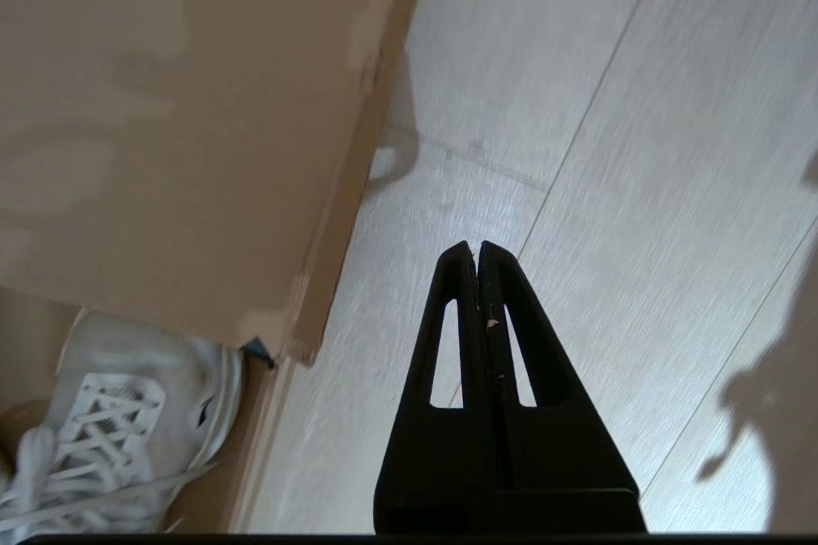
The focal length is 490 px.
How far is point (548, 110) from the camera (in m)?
0.308
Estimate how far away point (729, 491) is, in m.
0.430
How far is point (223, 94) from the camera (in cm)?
21.4
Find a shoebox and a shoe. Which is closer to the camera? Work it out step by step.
Shoebox: at (165, 126), depth ≈ 21.1 cm
Shoe: at (128, 437), depth ≈ 30.7 cm
Depths: 21.1 < 30.7
Closer to the camera: shoebox
